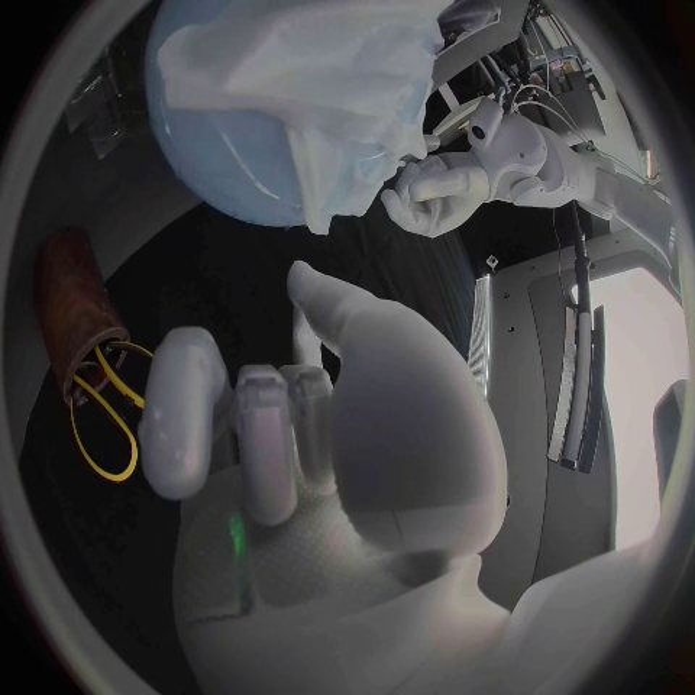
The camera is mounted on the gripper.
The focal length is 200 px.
the point at <506, 380> depth value:
1.375 meters.
estimated depth of the point at <390, 254>:
1.046 meters.
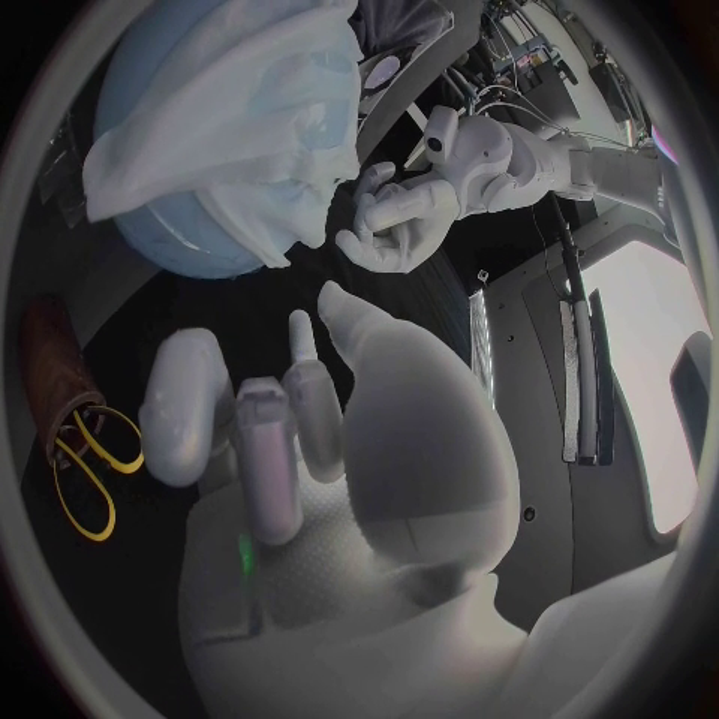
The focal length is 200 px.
the point at <537, 384> depth value:
1.263 meters.
estimated depth of the point at <456, 343>:
1.726 meters.
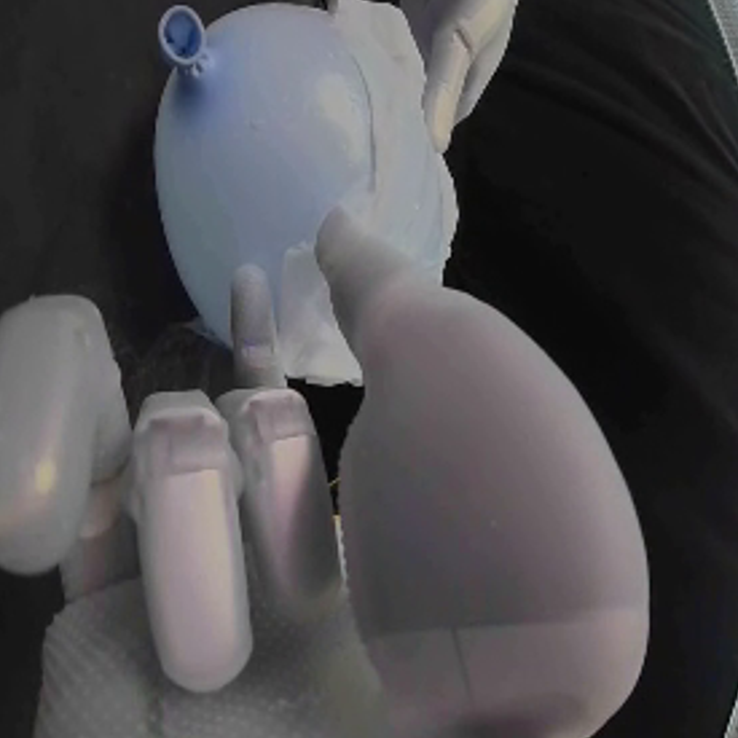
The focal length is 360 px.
the point at <572, 111> depth value:
0.839 meters.
estimated depth of the point at <210, 358>:
0.275 meters.
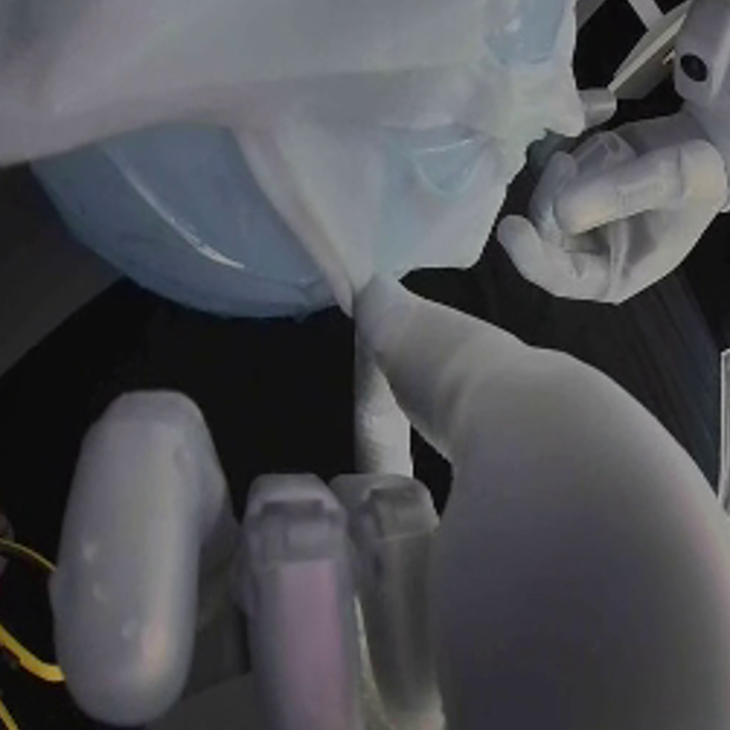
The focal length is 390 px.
the point at <469, 303> depth value:
0.888 meters.
estimated depth of the point at <728, 376>:
1.817 meters.
